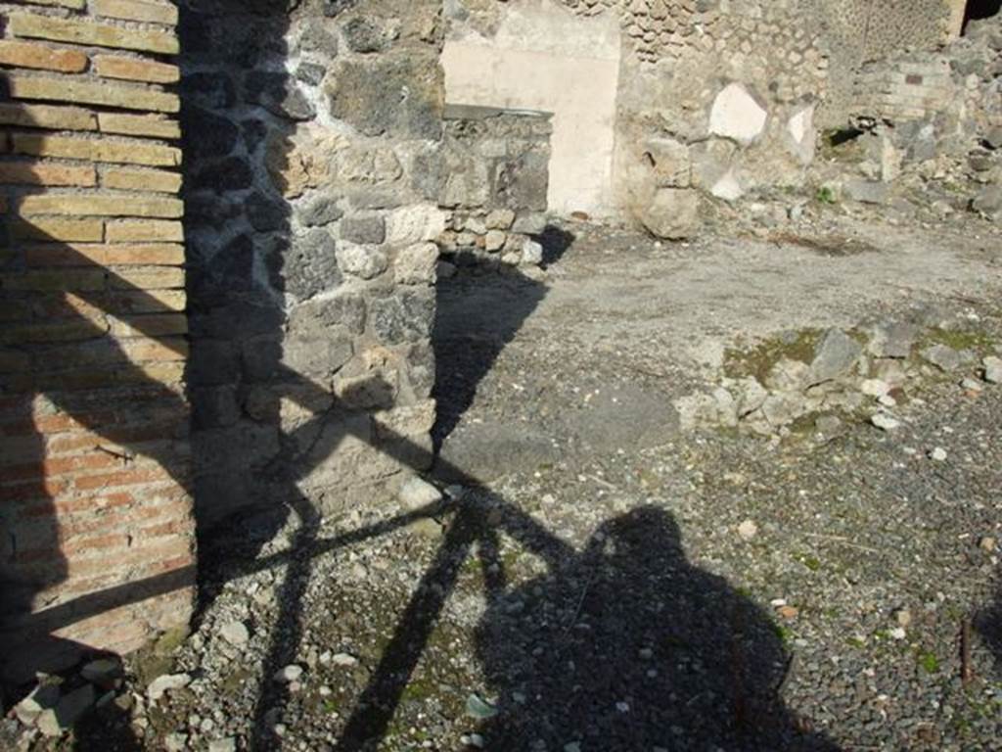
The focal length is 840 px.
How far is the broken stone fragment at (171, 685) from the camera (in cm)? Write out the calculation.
Edges: (146, 695), (189, 675)
Actual span ≈ 14.3 cm
Span in pixels = √((189 - 146)² + (695 - 675)²) = 47 px
Distance from the camera = focal length · actual span / span in pixels = 840 · 14.3 / 47 = 255.6 cm
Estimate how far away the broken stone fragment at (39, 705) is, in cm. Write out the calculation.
Edges: (18, 719), (57, 683)
Actual span ≈ 14.7 cm
Span in pixels = √((57 - 18)² + (719 - 683)²) = 53 px
Distance from the camera = focal length · actual span / span in pixels = 840 · 14.7 / 53 = 233.0 cm
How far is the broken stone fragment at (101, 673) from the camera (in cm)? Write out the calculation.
Edges: (79, 672), (123, 671)
Actual span ≈ 13.0 cm
Span in pixels = √((123 - 79)² + (672 - 671)²) = 44 px
Distance from the camera = focal length · actual span / span in pixels = 840 · 13.0 / 44 = 248.2 cm
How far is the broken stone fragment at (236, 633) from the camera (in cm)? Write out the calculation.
Edges: (219, 633), (249, 633)
Actual span ≈ 9.8 cm
Span in pixels = 249 - 219 = 30 px
Distance from the camera = focal length · actual span / span in pixels = 840 · 9.8 / 30 = 274.4 cm
